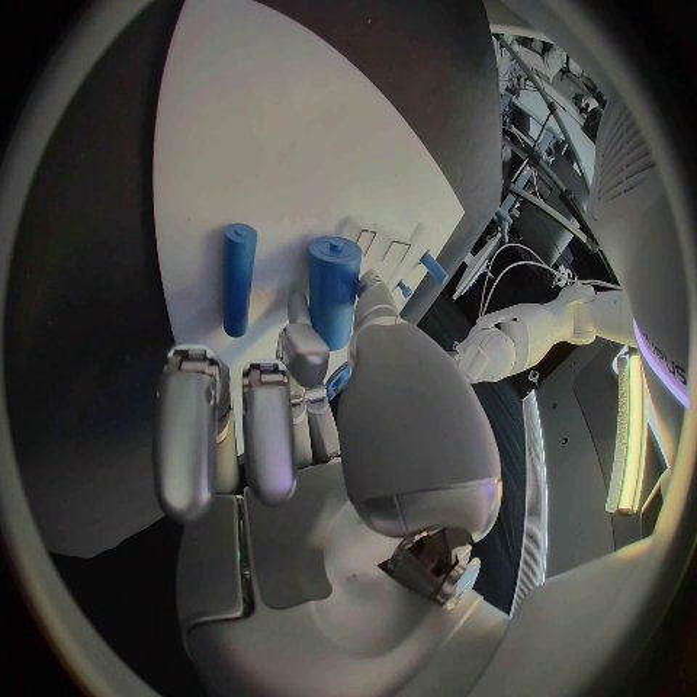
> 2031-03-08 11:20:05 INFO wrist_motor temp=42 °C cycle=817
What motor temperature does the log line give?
42 °C
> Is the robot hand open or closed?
Partly closed
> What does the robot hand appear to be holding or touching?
It appears to be holding a thick blue cylinder between its thumb and a finger.
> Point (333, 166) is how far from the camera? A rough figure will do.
approximately 0.09 metres
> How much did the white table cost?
I can't tell the table's price from a photo.
